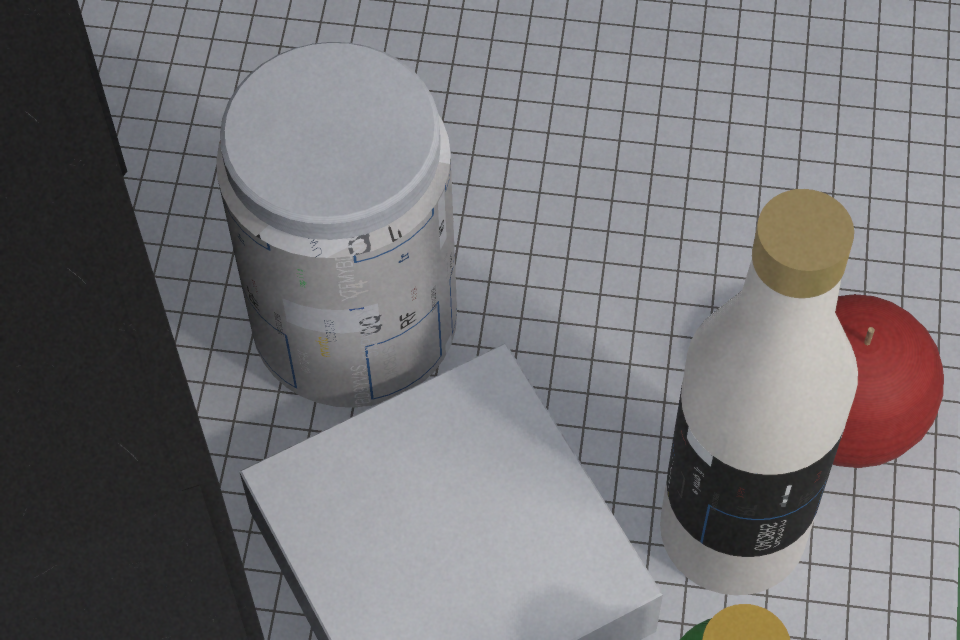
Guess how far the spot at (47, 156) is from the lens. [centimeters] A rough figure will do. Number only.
59

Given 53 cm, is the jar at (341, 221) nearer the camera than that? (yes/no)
no

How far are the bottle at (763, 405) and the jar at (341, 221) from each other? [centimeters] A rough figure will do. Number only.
17

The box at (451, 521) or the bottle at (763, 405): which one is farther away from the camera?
box

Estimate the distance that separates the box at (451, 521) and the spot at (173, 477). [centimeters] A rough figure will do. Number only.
27

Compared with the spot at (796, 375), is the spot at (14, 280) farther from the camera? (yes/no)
no

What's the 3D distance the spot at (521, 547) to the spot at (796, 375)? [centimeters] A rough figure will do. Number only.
16

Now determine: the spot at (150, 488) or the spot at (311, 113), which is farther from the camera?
spot at (311, 113)

